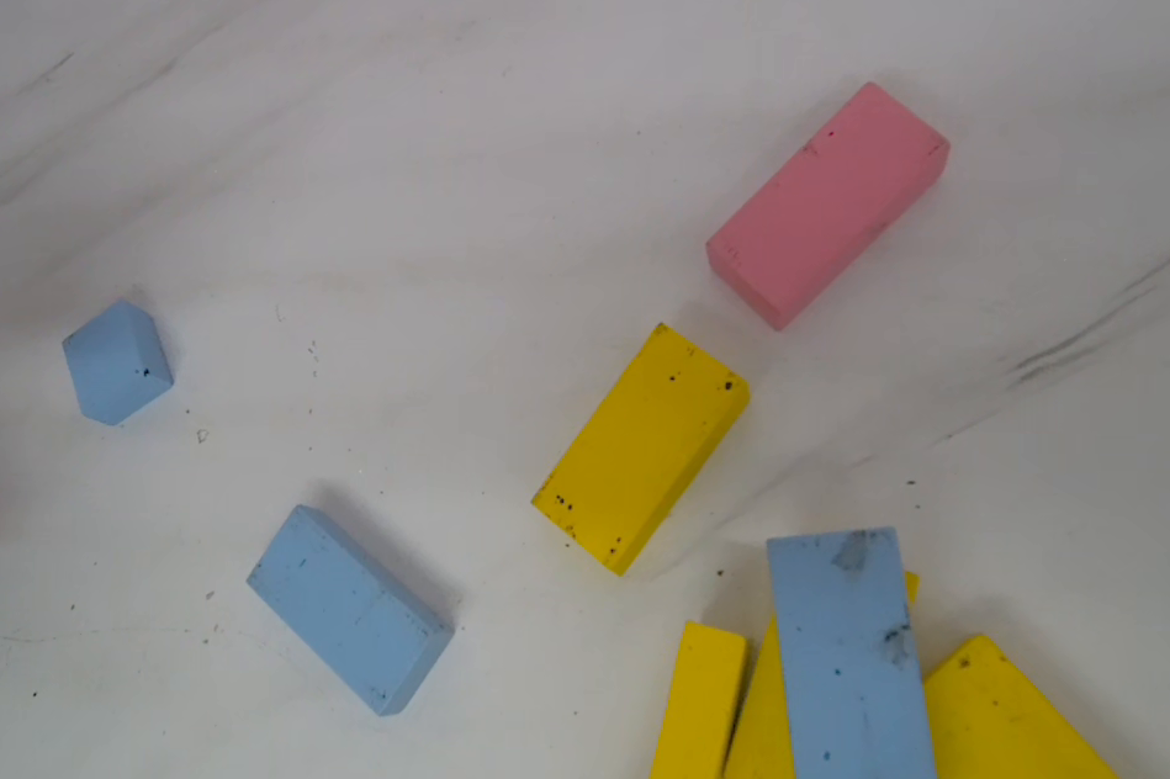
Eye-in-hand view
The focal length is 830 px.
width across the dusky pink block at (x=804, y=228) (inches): 1.2
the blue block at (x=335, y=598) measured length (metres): 0.063
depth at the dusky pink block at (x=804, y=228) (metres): 0.226
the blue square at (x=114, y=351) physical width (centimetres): 3.5
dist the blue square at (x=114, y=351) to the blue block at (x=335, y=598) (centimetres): 12.3
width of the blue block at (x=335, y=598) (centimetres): 3.1
